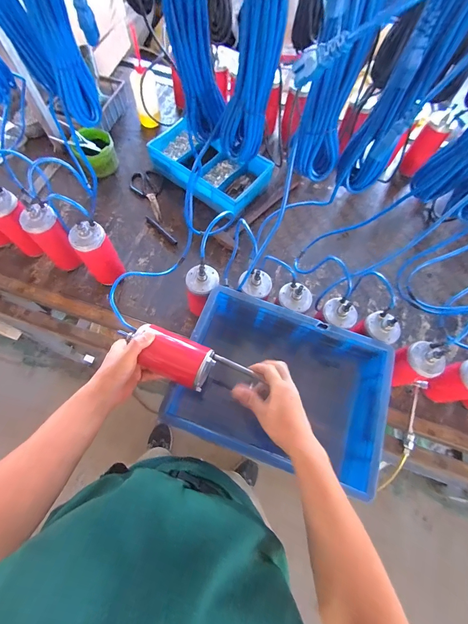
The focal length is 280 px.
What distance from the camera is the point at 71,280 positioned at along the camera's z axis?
0.754 m

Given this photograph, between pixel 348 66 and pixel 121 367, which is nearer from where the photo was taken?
pixel 348 66

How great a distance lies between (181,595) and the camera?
223 millimetres

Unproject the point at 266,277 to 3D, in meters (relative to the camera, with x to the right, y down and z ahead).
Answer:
(0.070, -0.076, 0.633)

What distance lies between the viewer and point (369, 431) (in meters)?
0.541

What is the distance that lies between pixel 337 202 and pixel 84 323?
119.3 centimetres

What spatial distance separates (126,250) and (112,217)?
12.6 cm

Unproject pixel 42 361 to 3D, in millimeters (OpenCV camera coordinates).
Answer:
(-984, 254, 1425)

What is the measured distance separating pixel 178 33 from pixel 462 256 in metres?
0.897

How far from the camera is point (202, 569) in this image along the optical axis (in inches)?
9.97

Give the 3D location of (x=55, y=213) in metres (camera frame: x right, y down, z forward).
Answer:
(-0.405, -0.222, 0.635)

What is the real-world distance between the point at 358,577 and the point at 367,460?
210mm

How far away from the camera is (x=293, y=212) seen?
34.28 inches

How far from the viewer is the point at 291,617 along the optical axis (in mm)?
250

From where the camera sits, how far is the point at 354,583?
32.5 cm

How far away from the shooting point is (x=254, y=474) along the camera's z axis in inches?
47.27

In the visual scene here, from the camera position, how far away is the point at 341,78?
1.168ft

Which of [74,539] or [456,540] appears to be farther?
[456,540]

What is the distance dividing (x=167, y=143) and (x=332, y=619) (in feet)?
3.585

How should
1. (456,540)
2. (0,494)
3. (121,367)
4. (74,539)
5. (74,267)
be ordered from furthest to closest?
(456,540), (74,267), (121,367), (0,494), (74,539)

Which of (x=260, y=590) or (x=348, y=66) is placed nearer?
(x=260, y=590)

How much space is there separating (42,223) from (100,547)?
63.4cm

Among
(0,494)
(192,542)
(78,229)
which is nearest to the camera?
(192,542)
